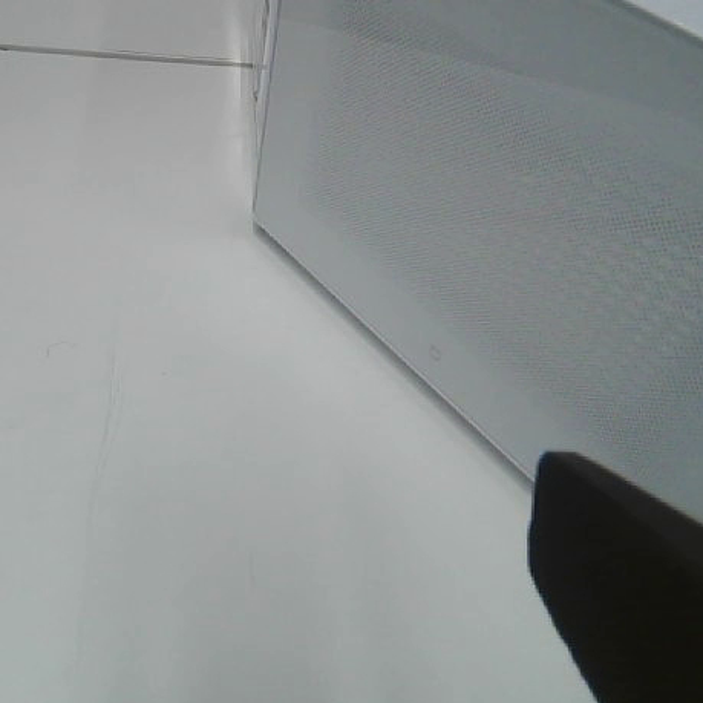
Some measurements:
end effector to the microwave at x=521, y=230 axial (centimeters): 24.3
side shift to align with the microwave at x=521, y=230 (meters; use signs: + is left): -0.133
